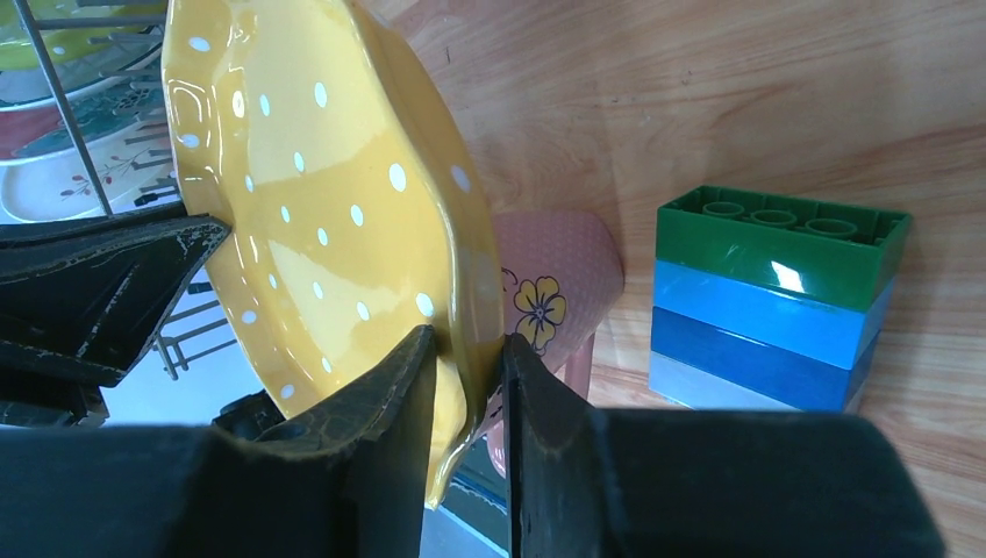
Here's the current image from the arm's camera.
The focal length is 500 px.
- After the wrist spins the camera 180 degrees about its viewing axis, where does the tilted plate @ (314, 198) appear, left or right?
= right
- Which side edge of the image is the tilted plate @ (314, 198) close to, left or right?
= left
